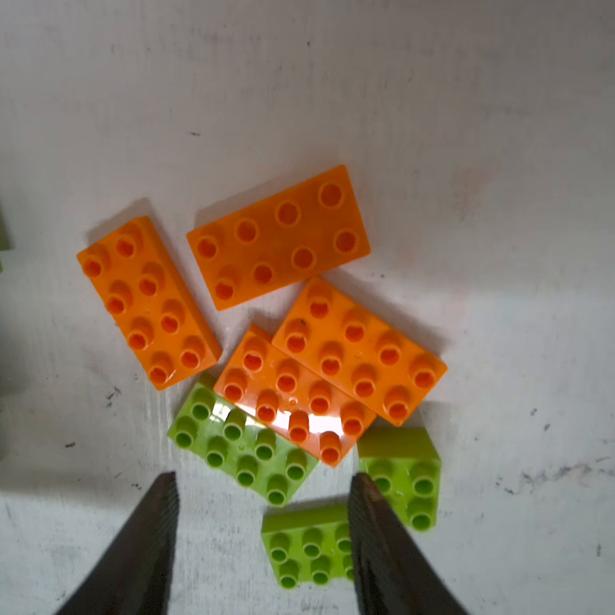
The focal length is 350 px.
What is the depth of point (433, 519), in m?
0.140
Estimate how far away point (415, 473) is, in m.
0.137
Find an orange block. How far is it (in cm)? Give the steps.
Pixel: (289, 238)
Endpoints: (201, 272), (358, 208)
Size in pixels = √((358 - 201)² + (272 - 208)²) = 170 px
Real size ≈ 6.4 cm
Depth = focal length × real size / size in pixels = 350 × 6.4 / 170 = 13.2 cm
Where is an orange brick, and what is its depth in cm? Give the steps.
Pixel: (279, 391)
Endpoints: (232, 356), (357, 439)
Size in pixels = √((357 - 232)² + (439 - 356)²) = 150 px
Real size ≈ 6.2 cm
Depth = focal length × real size / size in pixels = 350 × 6.2 / 150 = 14.5 cm
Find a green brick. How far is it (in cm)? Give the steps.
Pixel: (213, 430)
Endpoints: (184, 403), (297, 489)
Size in pixels = √((297 - 184)² + (489 - 403)²) = 142 px
Real size ≈ 6.4 cm
Depth = focal length × real size / size in pixels = 350 × 6.4 / 142 = 15.8 cm
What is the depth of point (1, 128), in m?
0.142
